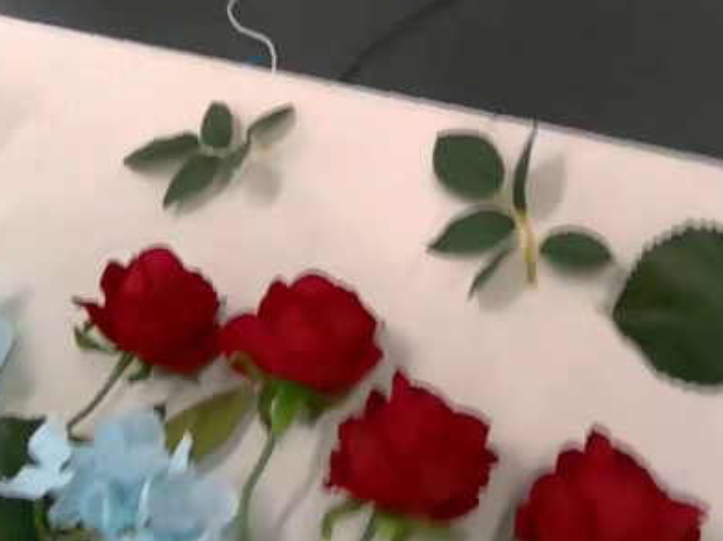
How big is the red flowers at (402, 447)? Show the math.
Actual size: about 7.6 cm
Opposite edges: (345, 422), (485, 484)
Size in pixels = sqrt((485 - 345)^2 + (484 - 422)^2) = 153 px
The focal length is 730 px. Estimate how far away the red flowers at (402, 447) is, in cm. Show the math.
Distance from the camera = focal length * actual size / size in pixels = 730 * 7.6 / 153 = 36.3 cm
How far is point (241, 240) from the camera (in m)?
0.529
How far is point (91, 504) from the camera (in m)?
0.358
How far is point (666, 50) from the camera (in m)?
1.477
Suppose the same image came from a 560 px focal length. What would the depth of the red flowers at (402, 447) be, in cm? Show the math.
Distance from the camera = focal length * actual size / size in pixels = 560 * 7.6 / 153 = 27.8 cm
